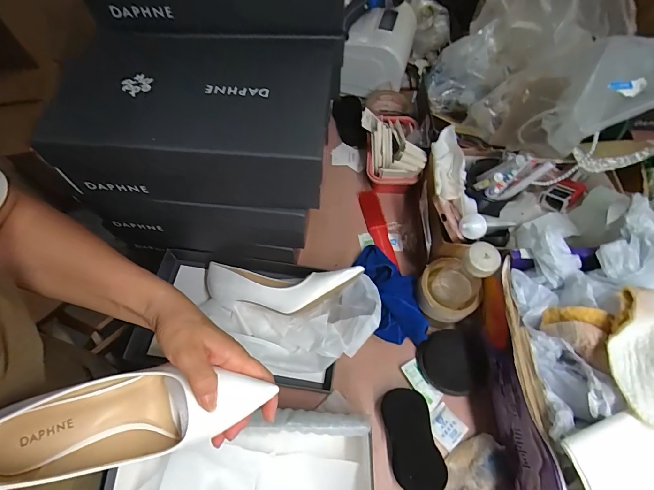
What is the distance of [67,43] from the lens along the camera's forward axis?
118.9cm

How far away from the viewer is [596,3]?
0.551m

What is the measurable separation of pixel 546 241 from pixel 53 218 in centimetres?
54.6

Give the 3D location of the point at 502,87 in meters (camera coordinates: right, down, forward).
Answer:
(0.288, -0.258, 0.575)

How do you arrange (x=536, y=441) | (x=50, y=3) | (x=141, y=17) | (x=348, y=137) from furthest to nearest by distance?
(x=50, y=3)
(x=348, y=137)
(x=141, y=17)
(x=536, y=441)

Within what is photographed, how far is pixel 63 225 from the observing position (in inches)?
13.57

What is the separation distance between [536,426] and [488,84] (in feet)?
1.744

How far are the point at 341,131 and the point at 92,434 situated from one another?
0.626 metres

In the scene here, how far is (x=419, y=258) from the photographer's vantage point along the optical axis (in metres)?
0.612

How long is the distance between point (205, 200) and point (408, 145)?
0.365 metres

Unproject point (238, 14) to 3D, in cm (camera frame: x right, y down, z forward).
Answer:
(-11.2, -29.0, 44.3)

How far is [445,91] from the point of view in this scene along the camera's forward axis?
66.5cm

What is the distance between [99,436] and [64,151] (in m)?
0.281

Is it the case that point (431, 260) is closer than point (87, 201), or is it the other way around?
point (87, 201)

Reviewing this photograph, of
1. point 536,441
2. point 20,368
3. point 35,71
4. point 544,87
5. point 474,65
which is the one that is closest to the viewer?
point 20,368

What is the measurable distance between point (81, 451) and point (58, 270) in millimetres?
164

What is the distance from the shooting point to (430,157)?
58.8cm

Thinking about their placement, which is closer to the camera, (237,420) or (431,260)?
(237,420)

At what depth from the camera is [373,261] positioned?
1.897 ft

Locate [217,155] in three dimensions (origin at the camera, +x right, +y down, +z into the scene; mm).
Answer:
(-110, -90, 353)

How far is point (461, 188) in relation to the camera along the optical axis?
564 millimetres

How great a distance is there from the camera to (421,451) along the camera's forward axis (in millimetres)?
460

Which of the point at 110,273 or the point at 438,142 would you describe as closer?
the point at 110,273
